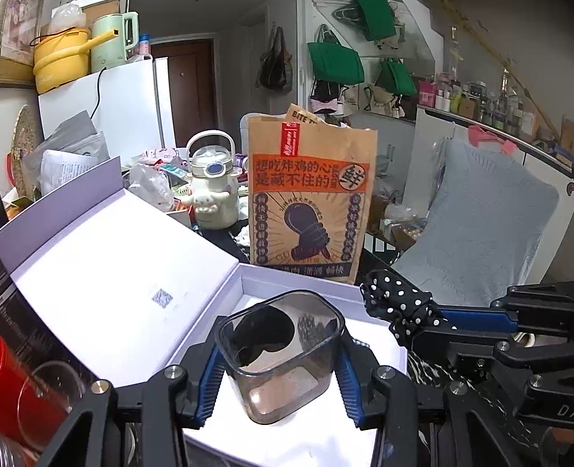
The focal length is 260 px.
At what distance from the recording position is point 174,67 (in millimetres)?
2797

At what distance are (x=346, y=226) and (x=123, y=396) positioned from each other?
0.300m

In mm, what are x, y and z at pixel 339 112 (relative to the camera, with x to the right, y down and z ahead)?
(411, -951, 1809)

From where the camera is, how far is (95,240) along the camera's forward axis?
0.250 metres

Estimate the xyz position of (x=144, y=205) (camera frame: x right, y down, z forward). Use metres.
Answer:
(-0.206, -0.045, 0.327)

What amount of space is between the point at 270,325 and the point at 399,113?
265.7 centimetres

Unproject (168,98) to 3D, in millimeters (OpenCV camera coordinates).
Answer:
(-430, -513, 783)

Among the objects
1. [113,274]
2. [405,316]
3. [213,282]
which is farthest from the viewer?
[213,282]

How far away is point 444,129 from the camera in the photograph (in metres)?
1.279

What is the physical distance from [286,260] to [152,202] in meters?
0.260

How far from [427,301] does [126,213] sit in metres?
0.355

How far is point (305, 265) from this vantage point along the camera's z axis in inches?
13.51

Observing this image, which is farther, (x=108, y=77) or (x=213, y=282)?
(x=108, y=77)

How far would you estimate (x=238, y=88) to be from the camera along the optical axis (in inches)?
108.21

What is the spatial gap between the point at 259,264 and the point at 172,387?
274 millimetres

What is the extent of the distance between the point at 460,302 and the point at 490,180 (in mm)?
406

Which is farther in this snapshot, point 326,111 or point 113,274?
point 326,111

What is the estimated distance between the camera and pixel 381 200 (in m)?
1.777

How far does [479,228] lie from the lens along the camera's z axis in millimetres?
642

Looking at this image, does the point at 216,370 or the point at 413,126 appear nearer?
the point at 216,370

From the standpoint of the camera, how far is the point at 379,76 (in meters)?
1.959

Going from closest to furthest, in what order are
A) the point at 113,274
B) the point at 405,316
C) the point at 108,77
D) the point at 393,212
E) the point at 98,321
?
1. the point at 405,316
2. the point at 98,321
3. the point at 113,274
4. the point at 108,77
5. the point at 393,212

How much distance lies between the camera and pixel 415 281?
0.756 metres
